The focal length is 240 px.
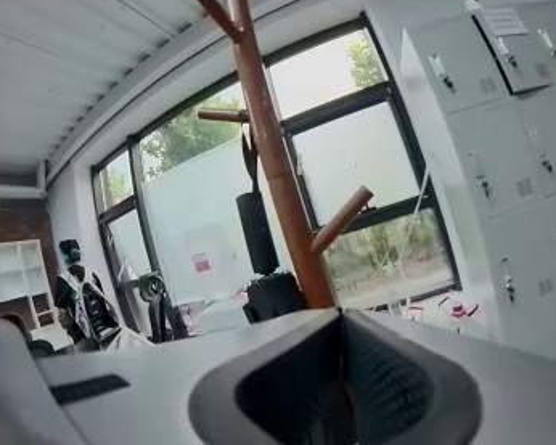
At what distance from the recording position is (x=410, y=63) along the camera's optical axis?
84.9cm

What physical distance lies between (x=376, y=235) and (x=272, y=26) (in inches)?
67.91

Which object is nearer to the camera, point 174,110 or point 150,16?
point 150,16

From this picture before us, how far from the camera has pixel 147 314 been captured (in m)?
2.869

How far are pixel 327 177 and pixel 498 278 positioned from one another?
1.240 m

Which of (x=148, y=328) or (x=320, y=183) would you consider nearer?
(x=320, y=183)

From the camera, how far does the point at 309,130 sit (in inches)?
66.36

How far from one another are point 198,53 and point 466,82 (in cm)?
195.6

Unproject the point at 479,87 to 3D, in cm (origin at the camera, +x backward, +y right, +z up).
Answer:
(-63.2, 76.4, 52.0)

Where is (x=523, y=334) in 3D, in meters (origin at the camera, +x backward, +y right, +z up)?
(-0.662, 0.975, -0.538)

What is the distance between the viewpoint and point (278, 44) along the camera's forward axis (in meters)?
1.679

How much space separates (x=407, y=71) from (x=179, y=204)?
212.5cm

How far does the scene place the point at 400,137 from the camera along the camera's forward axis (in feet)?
4.686

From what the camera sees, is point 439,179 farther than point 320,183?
No

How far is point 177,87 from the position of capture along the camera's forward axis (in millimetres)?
1956

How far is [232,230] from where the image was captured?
2.056 meters

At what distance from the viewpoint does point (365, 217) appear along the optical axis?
1.590 metres

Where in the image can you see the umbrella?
[257, 233]

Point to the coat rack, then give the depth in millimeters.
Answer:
(267,146), 263 millimeters
